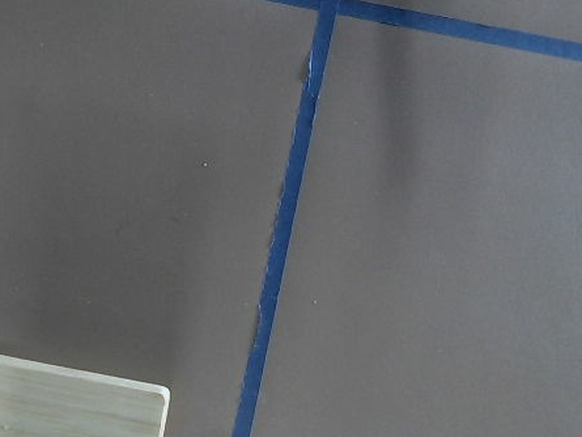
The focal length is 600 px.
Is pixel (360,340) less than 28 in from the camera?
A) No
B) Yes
B)
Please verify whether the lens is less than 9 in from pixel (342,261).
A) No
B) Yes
A)
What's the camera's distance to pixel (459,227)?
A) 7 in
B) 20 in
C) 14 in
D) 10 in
C)
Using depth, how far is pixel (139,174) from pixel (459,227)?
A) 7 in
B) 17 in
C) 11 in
A)
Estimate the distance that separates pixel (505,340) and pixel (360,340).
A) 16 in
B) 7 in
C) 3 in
C)
